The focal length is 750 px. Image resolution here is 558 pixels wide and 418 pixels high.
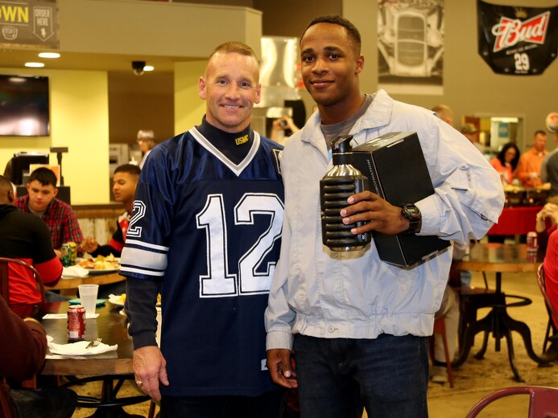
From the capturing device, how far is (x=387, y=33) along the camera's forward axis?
13.6 m

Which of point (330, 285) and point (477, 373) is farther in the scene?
point (477, 373)

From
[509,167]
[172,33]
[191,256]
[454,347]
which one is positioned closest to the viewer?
[191,256]

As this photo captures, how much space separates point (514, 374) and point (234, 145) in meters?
3.87

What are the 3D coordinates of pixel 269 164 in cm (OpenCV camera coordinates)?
(-3, -14, 239)

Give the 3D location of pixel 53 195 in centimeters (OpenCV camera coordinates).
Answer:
(-173, -10, 575)

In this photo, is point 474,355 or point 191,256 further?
point 474,355

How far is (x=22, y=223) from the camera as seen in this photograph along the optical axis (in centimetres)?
426

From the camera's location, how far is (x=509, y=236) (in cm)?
1212

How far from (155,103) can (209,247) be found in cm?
1585

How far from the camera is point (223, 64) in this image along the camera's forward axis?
2.34 meters

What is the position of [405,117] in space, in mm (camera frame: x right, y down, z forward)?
(351, -254, 2101)

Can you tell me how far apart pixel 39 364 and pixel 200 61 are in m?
8.29

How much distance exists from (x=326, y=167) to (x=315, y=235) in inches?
7.7

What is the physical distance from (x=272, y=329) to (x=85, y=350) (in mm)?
867

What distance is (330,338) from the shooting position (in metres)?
2.03

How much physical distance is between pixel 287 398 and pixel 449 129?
1489 millimetres

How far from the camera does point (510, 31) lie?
14.8 meters

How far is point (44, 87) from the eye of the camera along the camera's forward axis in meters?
10.9

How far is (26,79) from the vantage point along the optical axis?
10.8 metres

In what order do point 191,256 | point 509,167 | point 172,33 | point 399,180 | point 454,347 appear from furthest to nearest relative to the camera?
point 509,167
point 172,33
point 454,347
point 191,256
point 399,180

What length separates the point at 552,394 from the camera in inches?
70.0

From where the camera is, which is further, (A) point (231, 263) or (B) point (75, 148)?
(B) point (75, 148)
